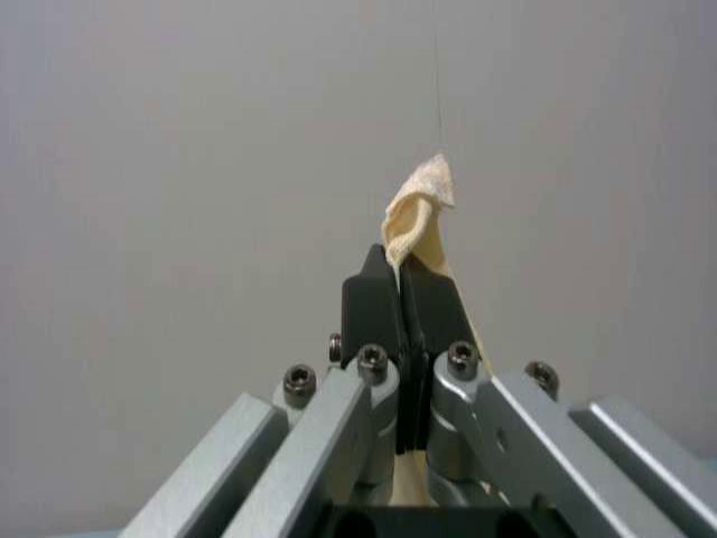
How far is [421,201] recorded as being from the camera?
11.2 centimetres

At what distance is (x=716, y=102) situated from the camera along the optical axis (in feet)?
2.163

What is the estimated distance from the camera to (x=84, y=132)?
0.657 metres

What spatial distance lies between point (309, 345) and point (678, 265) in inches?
28.30

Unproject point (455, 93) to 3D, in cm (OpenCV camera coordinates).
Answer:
(18.3, -24.4, 65.9)

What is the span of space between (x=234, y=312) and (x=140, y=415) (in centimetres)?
24.9

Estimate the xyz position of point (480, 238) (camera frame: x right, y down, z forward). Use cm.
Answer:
(23.7, -4.8, 68.7)

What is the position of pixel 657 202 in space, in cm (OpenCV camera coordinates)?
(57.1, -9.9, 67.9)

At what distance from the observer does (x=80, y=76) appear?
646mm

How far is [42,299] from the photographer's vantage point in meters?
0.689

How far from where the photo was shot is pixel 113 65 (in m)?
0.644

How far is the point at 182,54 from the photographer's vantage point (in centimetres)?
64.3

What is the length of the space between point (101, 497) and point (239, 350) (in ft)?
1.209

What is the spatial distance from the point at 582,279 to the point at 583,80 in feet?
0.909

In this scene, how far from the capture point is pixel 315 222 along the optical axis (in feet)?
2.234

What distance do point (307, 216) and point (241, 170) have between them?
13.6 cm

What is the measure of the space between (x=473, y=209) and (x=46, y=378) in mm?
861

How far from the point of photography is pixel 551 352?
70.7cm
